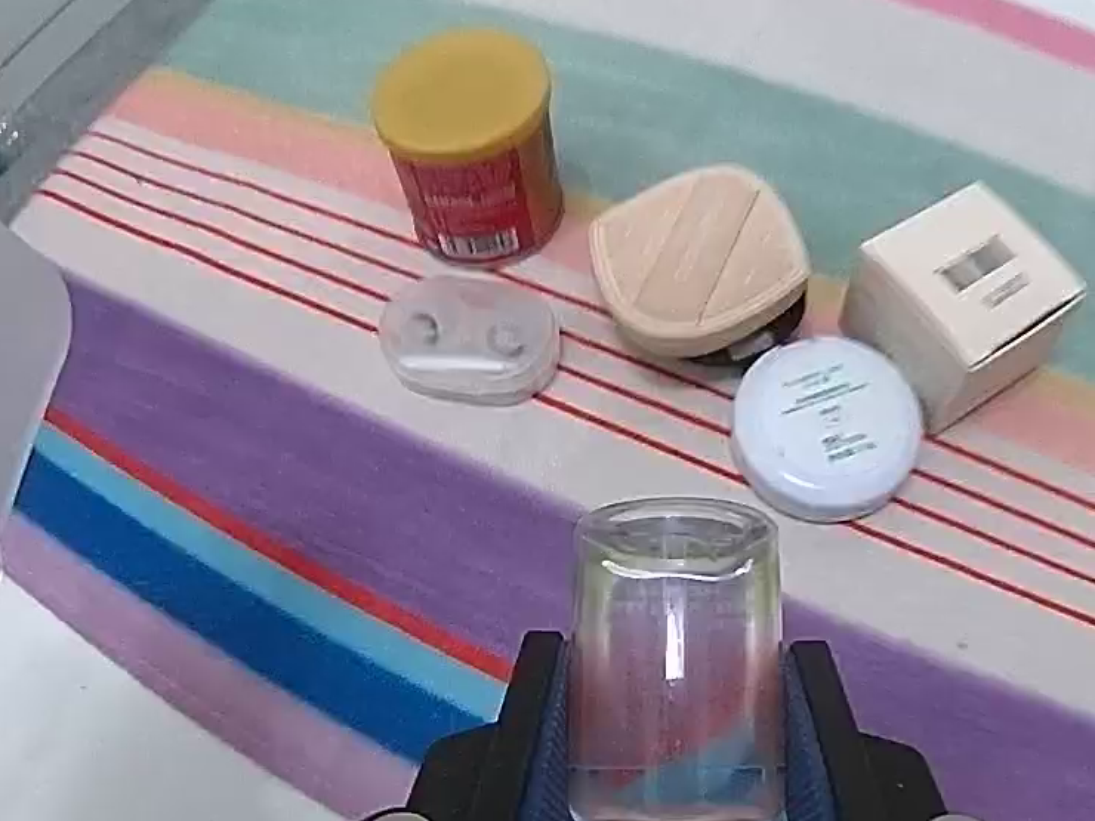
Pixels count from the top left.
Input: Estimate, in the real 3D scene, the distance from the cream cardboard box @ (965,312) to the yellow lid @ (472,150). Round it.
Output: 6 inches.
Input: Can you tell whether the printed lid @ (827,431) is broader than 1 inch? Yes or no?
Output: Yes.
Input: closer to camera: the yellow lid @ (472,150) or the striped cloth?
Output: The yellow lid.
